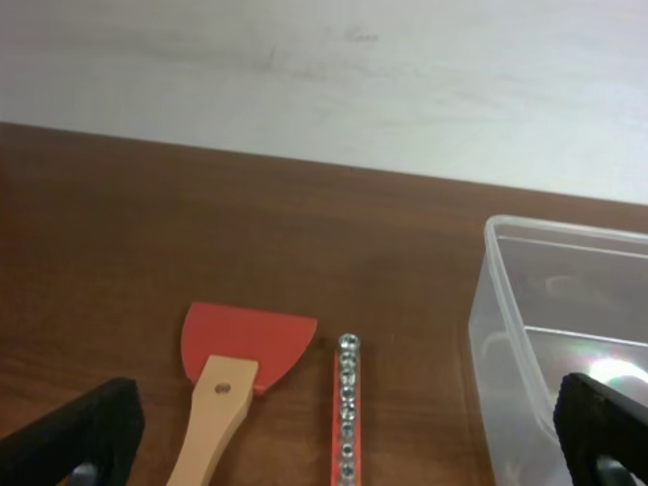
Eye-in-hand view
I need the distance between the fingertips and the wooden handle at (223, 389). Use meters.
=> Distance from the claw tips to the wooden handle at (223, 389) is estimated at 0.206 m.
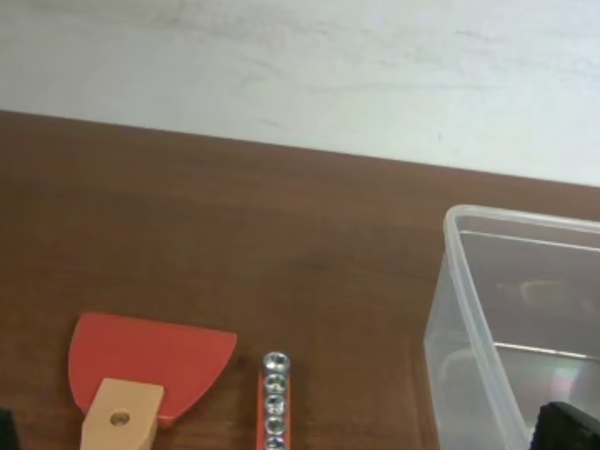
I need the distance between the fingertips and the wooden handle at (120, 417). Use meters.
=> Distance from the claw tips to the wooden handle at (120, 417) is estimated at 0.205 m.
